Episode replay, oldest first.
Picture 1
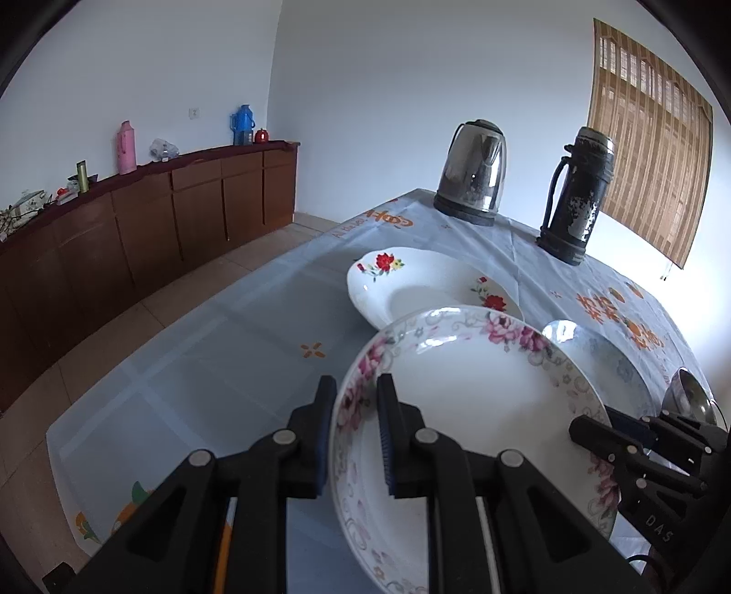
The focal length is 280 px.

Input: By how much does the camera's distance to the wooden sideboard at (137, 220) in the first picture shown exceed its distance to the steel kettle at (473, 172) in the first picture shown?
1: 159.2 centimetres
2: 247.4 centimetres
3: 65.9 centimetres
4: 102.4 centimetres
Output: 3
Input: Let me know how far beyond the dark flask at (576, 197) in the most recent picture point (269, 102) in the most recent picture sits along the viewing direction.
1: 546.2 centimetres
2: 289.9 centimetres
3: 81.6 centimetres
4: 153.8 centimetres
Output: 4
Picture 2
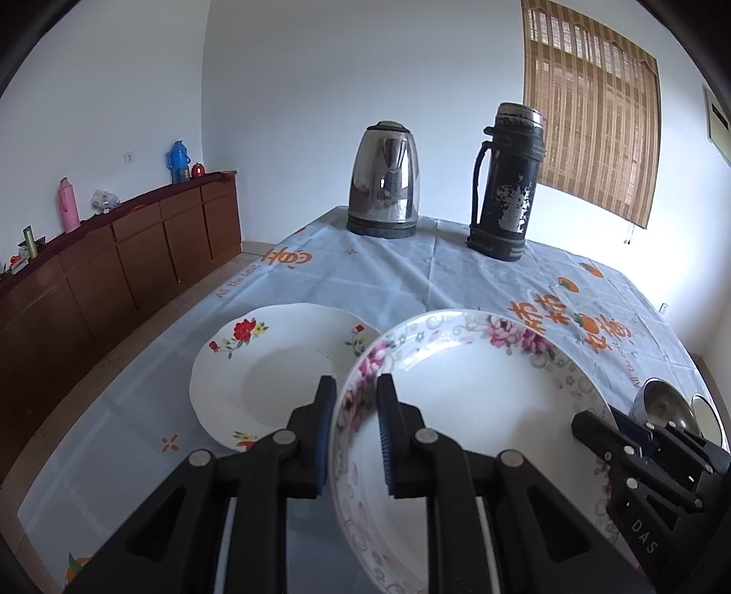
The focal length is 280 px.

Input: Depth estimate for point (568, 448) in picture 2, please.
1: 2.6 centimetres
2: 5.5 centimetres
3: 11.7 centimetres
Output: 3
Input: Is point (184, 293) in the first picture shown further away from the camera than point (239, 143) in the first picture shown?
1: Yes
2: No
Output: 2
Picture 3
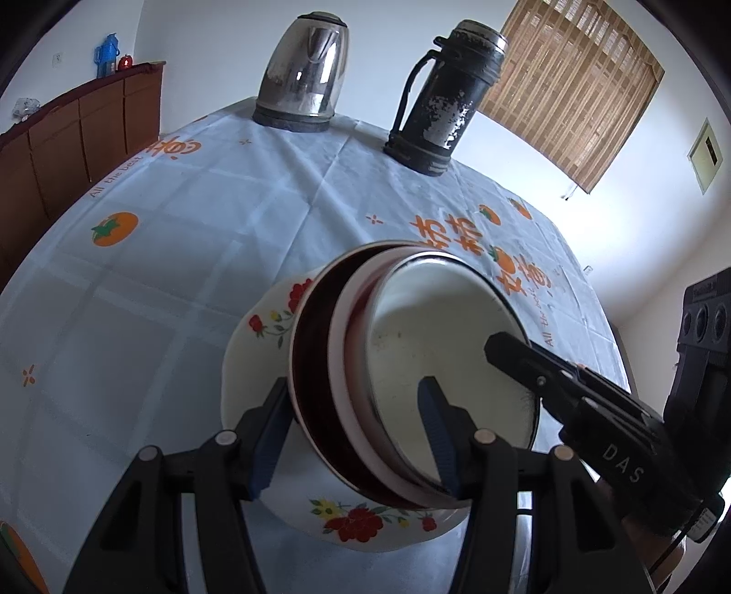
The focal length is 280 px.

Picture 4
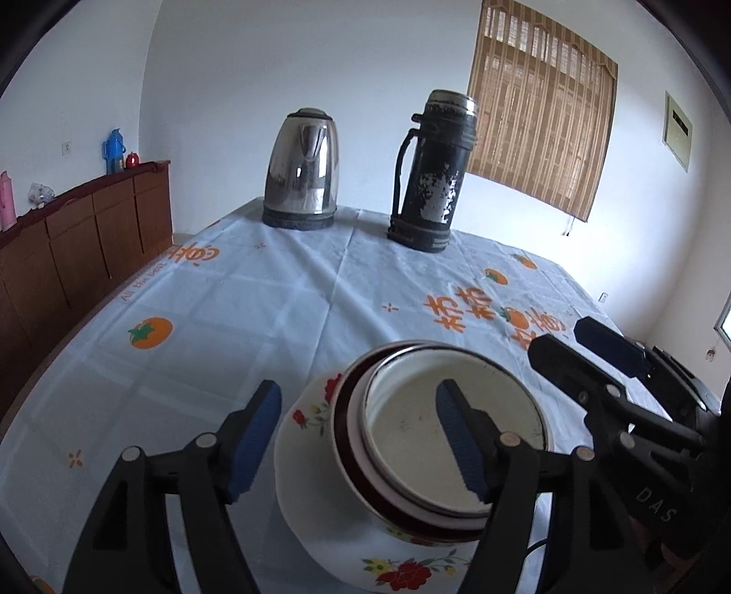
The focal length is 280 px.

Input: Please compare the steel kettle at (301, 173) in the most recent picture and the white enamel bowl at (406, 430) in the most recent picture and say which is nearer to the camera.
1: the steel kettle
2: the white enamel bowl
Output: 2
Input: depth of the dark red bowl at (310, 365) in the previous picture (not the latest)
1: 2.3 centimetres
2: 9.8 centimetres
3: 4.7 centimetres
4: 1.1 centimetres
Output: 2
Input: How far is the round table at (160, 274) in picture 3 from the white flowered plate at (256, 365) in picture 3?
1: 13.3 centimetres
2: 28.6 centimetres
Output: 1
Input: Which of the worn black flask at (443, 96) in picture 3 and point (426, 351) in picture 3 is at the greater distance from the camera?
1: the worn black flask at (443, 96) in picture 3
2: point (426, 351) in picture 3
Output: 1
